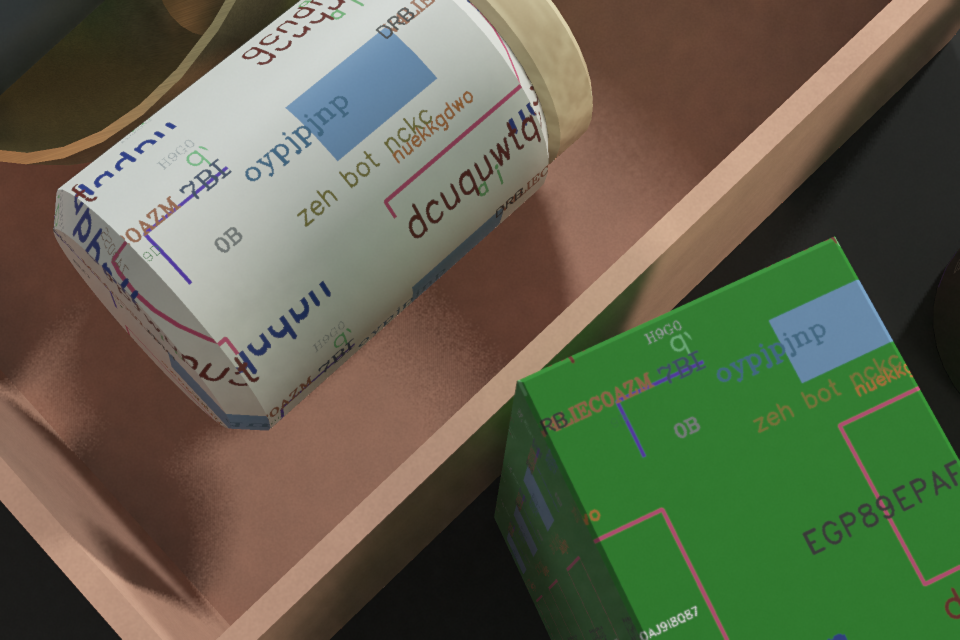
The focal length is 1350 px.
Prompt: How far into the scene is the surface at (x=502, y=240), counting from the camera? No need to be exact. Use a full sentence.
Response: The z-distance from the camera to the surface at (x=502, y=240) is 42 cm.

Prompt: Tell me the distance from the viewpoint to the jar at (x=320, y=187). No need to be exact. Use a full sentence.
Response: The photo places the jar at (x=320, y=187) at a depth of 28 cm.

Prompt: depth of the surface at (x=586, y=415)
No need to be exact. Use a full sentence.
Response: The photo places the surface at (x=586, y=415) at a depth of 21 cm.

Prompt: Judging from the image, how far is the surface at (x=502, y=240) from the jar at (x=320, y=187)? No need to be exact. Use a full sentence.
Response: The segment joining the surface at (x=502, y=240) and the jar at (x=320, y=187) has a length of 15 cm.

Prompt: From where this photo was taken, how far away is the surface at (x=897, y=90)? No need to be exact. Use a full sentence.
Response: The range from the camera to the surface at (x=897, y=90) is 44 cm.

